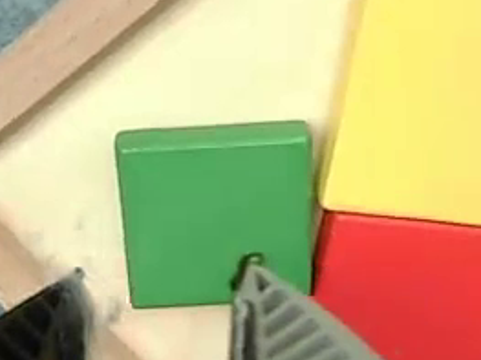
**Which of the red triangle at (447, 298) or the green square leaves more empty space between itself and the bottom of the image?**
The green square.

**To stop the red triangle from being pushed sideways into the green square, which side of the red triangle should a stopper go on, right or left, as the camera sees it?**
Left.

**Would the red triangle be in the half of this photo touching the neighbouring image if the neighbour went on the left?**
No.

